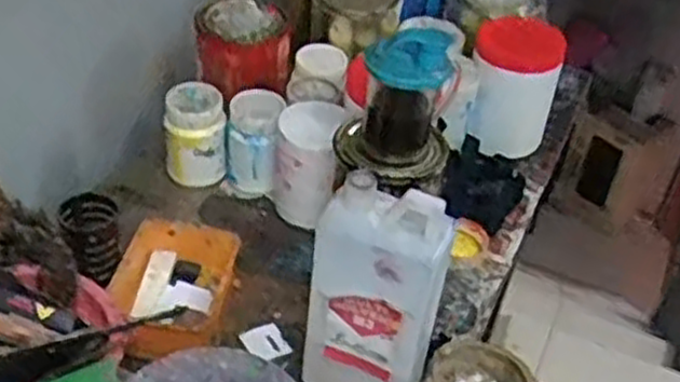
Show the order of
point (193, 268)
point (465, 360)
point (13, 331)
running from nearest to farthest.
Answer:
point (13, 331) → point (465, 360) → point (193, 268)

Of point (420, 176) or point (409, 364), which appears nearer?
point (409, 364)

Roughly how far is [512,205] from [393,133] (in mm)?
237

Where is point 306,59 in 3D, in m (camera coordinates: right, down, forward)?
(-0.039, -0.151, 0.984)

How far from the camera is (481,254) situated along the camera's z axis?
89.1 centimetres

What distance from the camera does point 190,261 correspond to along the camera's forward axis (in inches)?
32.39

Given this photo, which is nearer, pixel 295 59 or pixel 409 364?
pixel 409 364

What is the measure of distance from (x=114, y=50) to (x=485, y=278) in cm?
52.2

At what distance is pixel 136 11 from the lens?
1.04 metres

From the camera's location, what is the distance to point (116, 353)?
0.61m

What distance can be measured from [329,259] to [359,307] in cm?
4.7

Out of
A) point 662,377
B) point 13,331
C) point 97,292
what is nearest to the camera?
point 13,331

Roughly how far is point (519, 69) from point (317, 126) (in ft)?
0.80

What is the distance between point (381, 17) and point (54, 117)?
40.7 centimetres

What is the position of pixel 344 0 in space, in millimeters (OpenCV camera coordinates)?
(6, -223, 1000)

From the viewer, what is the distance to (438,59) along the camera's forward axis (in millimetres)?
729

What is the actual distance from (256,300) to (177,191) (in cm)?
19.7

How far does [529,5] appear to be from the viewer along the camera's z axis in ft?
3.32

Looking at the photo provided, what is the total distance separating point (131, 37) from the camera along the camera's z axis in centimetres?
105.2

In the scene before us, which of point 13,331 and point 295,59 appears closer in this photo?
point 13,331

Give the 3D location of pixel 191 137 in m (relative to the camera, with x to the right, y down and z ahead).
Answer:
(-0.157, -0.057, 0.899)

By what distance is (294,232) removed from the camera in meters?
0.92

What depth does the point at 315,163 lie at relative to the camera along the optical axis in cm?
84.8
